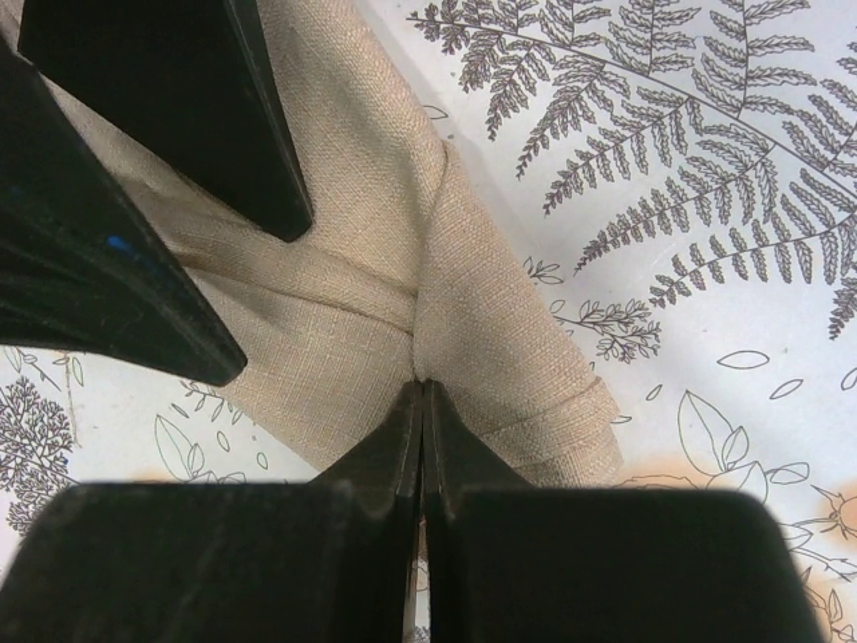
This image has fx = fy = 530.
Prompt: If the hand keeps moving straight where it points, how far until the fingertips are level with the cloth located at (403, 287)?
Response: 2.3 centimetres ahead.

